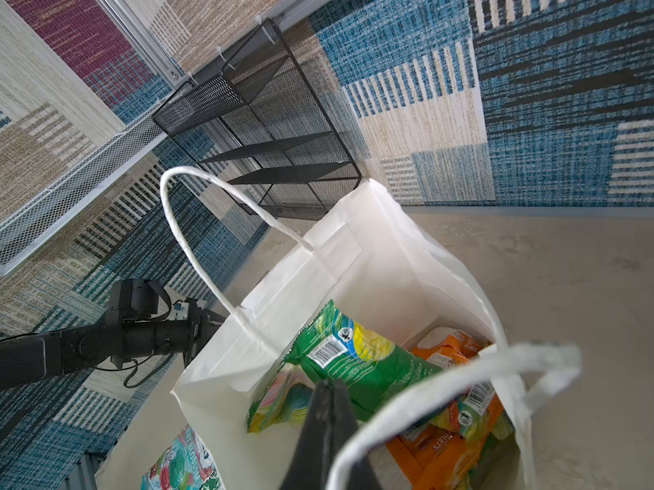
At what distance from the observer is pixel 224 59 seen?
0.505 meters

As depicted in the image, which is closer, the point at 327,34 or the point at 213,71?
the point at 327,34

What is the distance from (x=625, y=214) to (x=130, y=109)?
92.6cm

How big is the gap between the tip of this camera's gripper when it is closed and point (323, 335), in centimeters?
13.0

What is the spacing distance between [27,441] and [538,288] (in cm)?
95.9

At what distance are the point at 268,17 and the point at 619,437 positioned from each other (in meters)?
0.602

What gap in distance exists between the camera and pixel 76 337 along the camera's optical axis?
38.2 cm

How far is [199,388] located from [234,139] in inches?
26.73

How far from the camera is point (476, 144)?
1.434 feet

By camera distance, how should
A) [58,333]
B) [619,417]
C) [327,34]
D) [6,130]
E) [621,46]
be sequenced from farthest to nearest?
[6,130]
[327,34]
[58,333]
[621,46]
[619,417]

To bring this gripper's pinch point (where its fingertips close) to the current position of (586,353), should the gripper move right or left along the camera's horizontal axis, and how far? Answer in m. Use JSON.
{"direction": "right", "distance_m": 0.282}

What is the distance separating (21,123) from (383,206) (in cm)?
70.6

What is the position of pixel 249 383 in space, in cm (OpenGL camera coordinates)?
(-6.1, -10.4, -22.2)

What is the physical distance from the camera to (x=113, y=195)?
627mm

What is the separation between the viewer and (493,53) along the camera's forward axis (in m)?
0.340

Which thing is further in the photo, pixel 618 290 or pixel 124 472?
pixel 124 472

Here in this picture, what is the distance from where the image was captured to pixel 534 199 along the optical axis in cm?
44.9

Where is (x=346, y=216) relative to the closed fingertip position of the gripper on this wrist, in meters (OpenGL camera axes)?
(0.016, 0.072, -0.133)

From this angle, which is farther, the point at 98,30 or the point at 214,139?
the point at 214,139

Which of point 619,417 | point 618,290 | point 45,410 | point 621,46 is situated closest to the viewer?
point 619,417

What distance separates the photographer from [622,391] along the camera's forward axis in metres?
0.267

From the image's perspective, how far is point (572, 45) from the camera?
299 mm

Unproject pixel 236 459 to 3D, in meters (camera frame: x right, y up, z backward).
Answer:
(-0.058, -0.128, -0.178)

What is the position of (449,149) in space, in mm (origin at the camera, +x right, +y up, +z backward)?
(210, 153, -467)

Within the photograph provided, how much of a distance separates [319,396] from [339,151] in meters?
0.523

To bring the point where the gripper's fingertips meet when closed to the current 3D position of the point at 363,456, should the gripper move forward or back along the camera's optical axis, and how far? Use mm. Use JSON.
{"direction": "back", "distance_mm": 31}

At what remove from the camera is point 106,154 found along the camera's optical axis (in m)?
0.589
